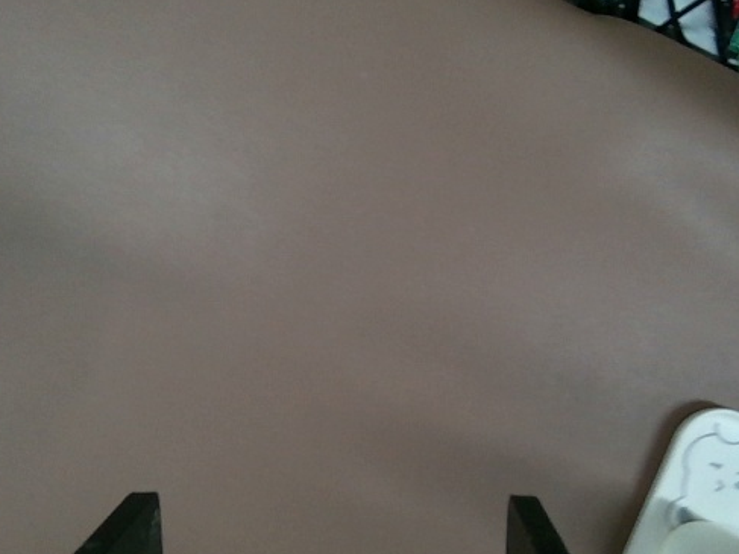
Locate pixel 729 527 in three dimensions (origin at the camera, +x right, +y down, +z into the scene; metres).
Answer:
(0.273, 0.190, 0.433)

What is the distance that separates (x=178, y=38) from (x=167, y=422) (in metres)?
0.268

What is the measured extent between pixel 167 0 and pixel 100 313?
221 millimetres

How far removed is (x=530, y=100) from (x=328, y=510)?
1.081 feet

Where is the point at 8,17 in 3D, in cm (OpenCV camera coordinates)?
(-24.5, -17.6, 40.5)

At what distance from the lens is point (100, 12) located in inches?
16.03

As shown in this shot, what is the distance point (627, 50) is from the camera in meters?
0.424

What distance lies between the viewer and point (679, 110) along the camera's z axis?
42.7cm

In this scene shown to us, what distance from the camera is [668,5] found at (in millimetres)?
426

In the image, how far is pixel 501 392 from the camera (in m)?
0.427

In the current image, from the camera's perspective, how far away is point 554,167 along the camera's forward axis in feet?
1.391

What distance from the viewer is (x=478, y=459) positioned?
427 mm

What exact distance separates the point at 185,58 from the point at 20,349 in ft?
0.770

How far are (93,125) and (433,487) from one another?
0.353 meters

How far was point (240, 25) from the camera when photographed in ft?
1.350

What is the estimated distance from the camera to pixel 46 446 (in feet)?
1.356

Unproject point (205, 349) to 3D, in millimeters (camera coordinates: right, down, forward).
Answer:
(-117, 52, 416)

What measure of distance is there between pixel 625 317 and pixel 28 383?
1.421 ft
